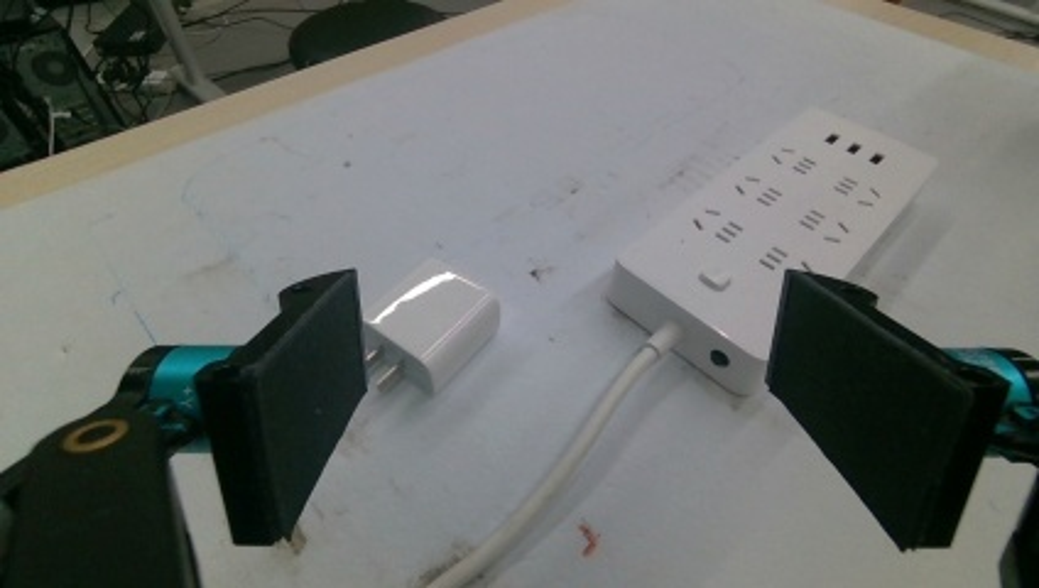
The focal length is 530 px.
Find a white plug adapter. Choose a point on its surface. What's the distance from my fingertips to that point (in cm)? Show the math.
Where the fingertips would meet: pixel (568, 324), depth ≈ 11.2 cm
White plug adapter: pixel (430, 324), depth ≈ 23.3 cm
Forward = object depth - fingertip depth = 23.3 - 11.2 = 12.1 cm
Right of the fingertips ≈ -4.9 cm
Down from the fingertips ≈ 0.7 cm
Straight-line distance = √(forward² + right² + down²) = √(12.1² + (-4.9)² + 0.7²) = 13.1 cm
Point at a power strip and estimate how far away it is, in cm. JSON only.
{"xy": [802, 204], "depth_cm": 28.8}
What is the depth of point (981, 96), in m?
0.447
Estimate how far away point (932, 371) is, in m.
0.067
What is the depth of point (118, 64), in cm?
187.4
